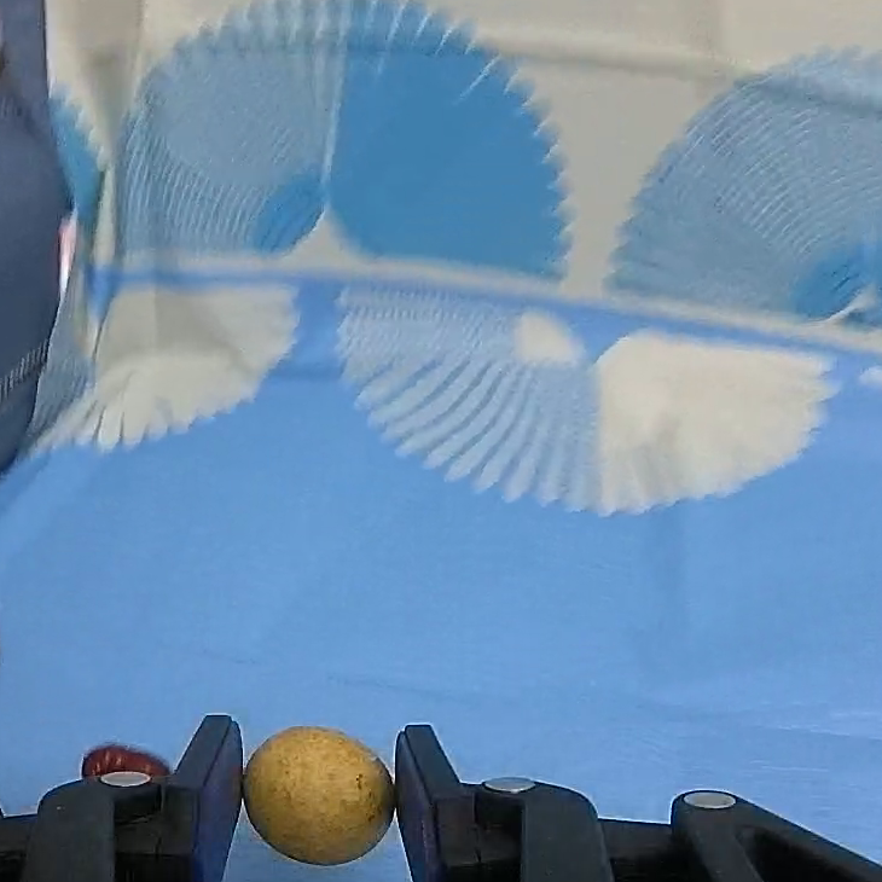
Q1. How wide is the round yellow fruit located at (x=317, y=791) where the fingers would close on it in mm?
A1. 23 mm.

